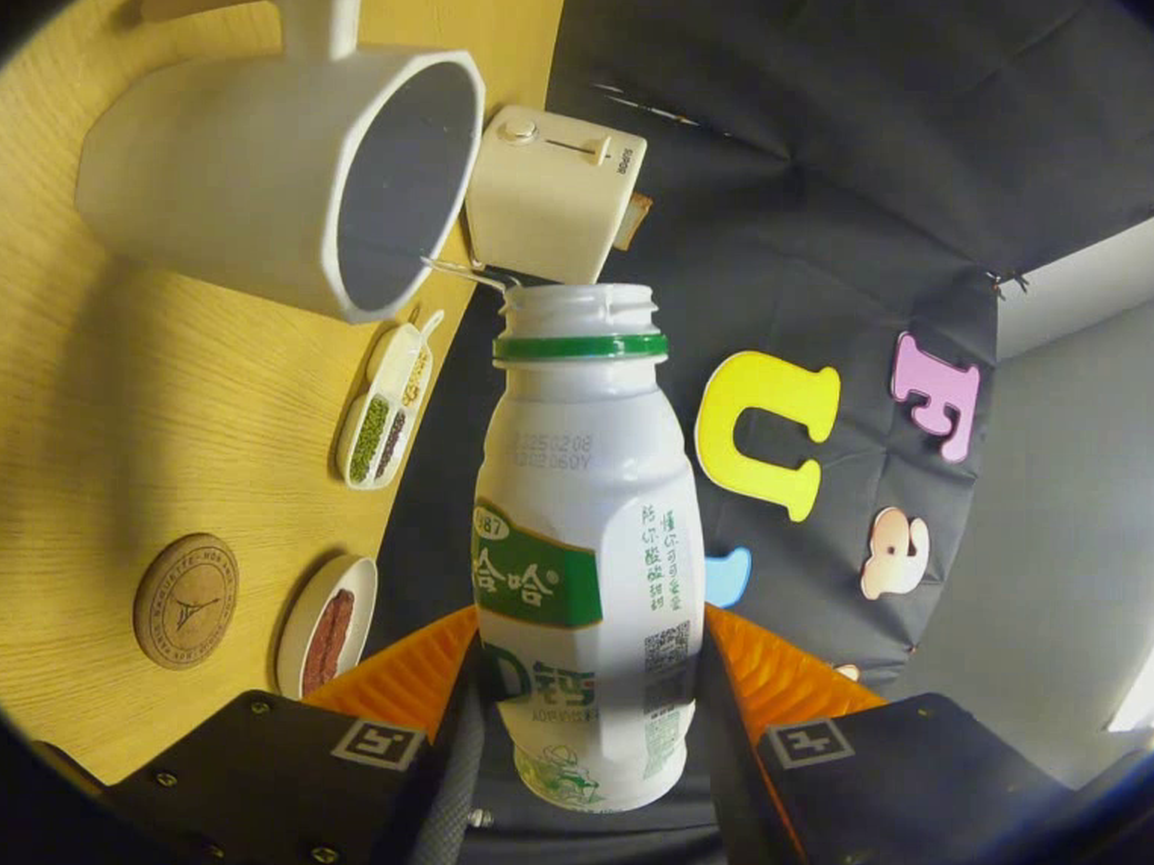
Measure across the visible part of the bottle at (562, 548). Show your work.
Real size ≈ 5.2 cm
Edges: (471, 548), (701, 548)
Size in the image = 701 - 471 = 230 px
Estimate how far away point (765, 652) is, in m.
0.108
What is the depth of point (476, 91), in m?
0.109
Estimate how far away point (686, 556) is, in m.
0.106
